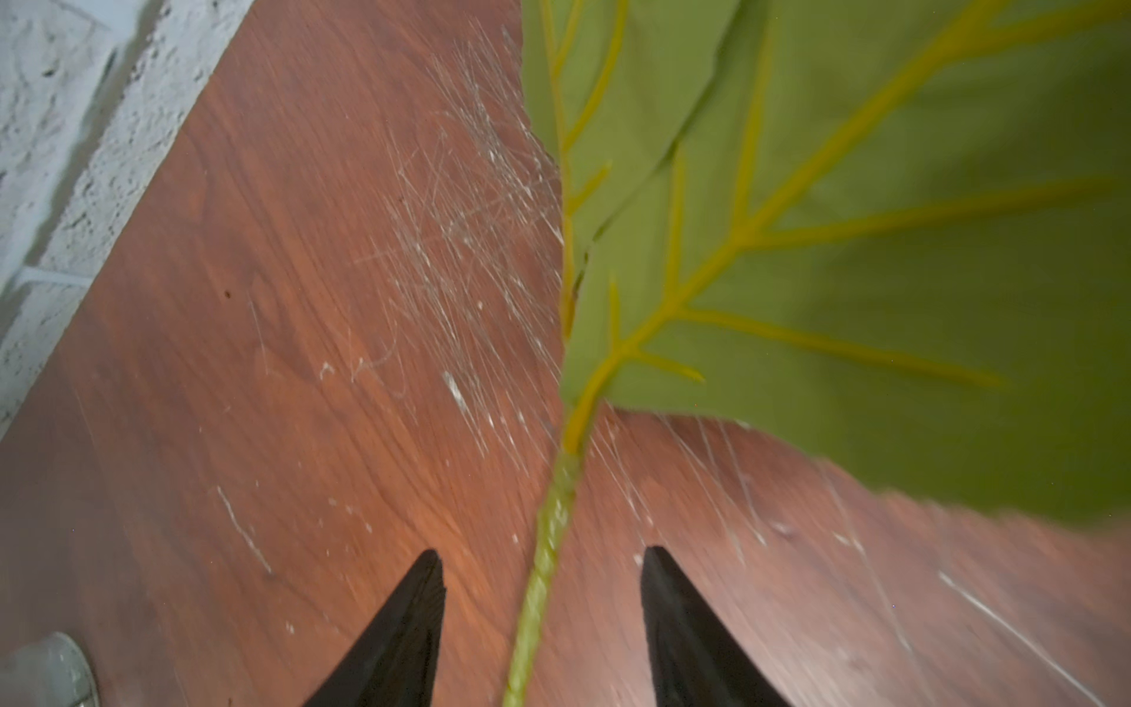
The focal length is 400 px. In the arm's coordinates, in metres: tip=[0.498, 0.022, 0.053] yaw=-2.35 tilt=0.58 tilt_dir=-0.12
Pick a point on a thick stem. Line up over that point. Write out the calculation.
Thick stem: at (555, 509)
Spot straight below the gripper: (595, 508)
Gap right in the image ~ -0.013 m
Gap up in the image ~ -0.002 m
Image right, in the arm's axes = (cos(yaw), sin(yaw)) = (cos(-2.35), sin(-2.35)) = (-0.703, -0.711)
Image up, in the arm's axes = (-sin(yaw), cos(yaw)) = (0.711, -0.703)
Move = gap right * image right + gap up * image up = -0.013 * (-0.703, -0.711) + (-0.002) * (0.711, -0.703) = (0.008, 0.011) m
New position = tip + move = (0.498, 0.022) + (0.008, 0.011) = (0.506, 0.033) m
Distance to move = sqrt(0.008**2 + 0.011**2) = 0.014 m
Lined up to begin with (within 0.02 m)? 0.014 < 0.02, so yes
